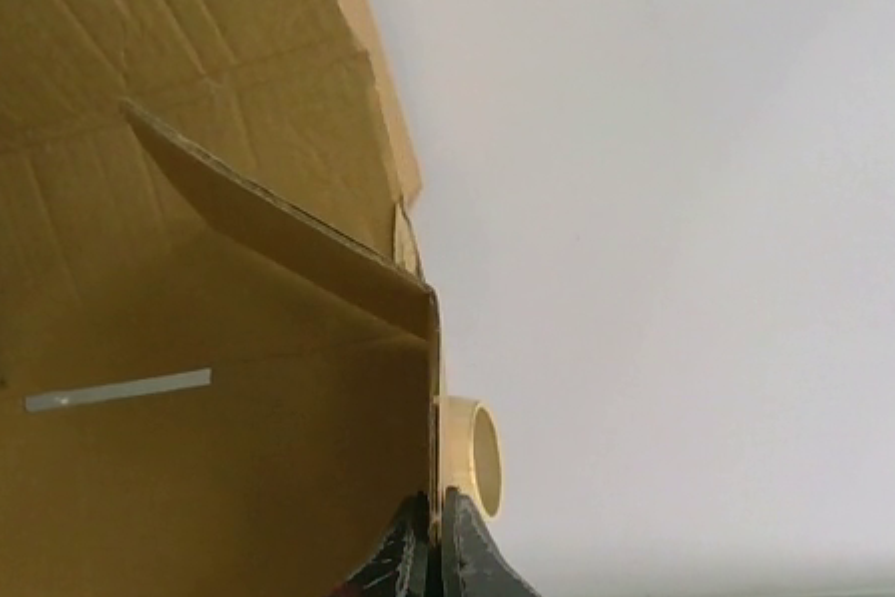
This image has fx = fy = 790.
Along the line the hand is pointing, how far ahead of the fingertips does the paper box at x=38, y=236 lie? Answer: About 0.074 metres.
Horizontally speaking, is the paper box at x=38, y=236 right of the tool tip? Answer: no
